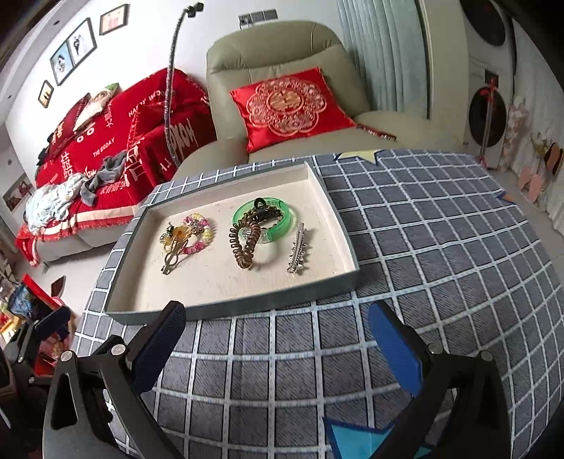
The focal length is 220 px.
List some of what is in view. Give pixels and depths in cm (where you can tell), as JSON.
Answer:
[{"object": "beige armchair", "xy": [282, 46]}, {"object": "red cushion", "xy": [287, 106], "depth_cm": 71.0}, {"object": "grey checked tablecloth", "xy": [441, 247], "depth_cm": 20.1}, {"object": "green bangle", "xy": [282, 226]}, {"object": "shallow grey tray", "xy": [226, 310], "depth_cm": 19.3}, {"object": "brass clip", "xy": [172, 260], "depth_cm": 27.3}]

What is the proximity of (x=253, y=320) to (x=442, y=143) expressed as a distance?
71.2 cm

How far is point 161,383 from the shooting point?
162mm

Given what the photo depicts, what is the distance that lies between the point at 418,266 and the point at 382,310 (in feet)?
0.474

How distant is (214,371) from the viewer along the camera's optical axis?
0.168m

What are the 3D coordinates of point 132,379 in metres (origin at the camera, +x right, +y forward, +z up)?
(-0.051, 0.053, -0.049)

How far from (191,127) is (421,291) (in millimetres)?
1266

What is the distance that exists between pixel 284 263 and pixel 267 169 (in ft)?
0.534

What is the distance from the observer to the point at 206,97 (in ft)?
3.874

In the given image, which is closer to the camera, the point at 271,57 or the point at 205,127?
the point at 271,57

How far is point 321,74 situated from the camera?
75.5 cm

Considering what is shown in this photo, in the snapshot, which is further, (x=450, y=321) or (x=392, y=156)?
(x=392, y=156)

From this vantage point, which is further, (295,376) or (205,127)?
(205,127)

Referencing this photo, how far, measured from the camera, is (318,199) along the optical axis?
0.965 feet

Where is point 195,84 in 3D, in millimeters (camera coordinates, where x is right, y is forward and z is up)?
(-549, 1120, 1060)

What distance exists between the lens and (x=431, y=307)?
0.162 meters

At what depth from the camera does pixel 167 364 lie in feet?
0.583

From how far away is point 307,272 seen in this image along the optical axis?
221 mm
